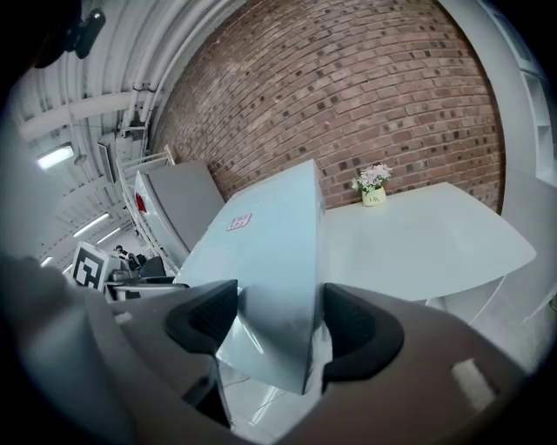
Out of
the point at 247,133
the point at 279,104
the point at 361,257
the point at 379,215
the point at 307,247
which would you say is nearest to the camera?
the point at 307,247

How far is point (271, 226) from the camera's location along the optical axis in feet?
0.414

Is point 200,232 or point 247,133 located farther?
point 200,232

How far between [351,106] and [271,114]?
1.482 ft

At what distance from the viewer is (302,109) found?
59.5cm

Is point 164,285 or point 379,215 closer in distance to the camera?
point 164,285

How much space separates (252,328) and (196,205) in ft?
3.361

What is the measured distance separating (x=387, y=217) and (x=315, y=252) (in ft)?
1.815

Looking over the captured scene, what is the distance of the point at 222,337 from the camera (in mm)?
65

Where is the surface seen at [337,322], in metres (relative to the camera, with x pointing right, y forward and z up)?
(0.036, 0.067, -0.064)

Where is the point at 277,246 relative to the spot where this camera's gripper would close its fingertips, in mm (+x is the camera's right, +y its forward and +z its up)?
(4, 3, 31)

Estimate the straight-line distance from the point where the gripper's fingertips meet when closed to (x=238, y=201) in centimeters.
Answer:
15.9

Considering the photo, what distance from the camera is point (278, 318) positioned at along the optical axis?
7.3 cm

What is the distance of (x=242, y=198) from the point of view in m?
0.222

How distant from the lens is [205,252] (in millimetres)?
154

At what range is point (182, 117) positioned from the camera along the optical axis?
3.086 feet

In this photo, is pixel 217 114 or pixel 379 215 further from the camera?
pixel 217 114

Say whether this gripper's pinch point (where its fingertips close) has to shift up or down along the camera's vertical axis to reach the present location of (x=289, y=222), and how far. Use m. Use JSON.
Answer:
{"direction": "up", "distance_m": 0.051}

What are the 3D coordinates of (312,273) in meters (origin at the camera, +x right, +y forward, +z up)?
(0.022, 0.083, -0.036)

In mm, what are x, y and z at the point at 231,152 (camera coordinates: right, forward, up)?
(-373, 913, 526)

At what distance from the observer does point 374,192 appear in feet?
1.802

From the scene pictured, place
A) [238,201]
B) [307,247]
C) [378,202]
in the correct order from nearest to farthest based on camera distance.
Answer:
[307,247], [238,201], [378,202]

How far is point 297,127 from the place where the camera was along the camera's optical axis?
0.657 metres

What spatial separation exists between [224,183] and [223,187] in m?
0.048

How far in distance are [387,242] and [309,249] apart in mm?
422

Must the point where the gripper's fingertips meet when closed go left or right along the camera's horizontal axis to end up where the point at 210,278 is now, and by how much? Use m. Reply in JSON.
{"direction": "left", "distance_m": 0.067}

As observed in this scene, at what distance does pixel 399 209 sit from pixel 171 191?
1.295 metres
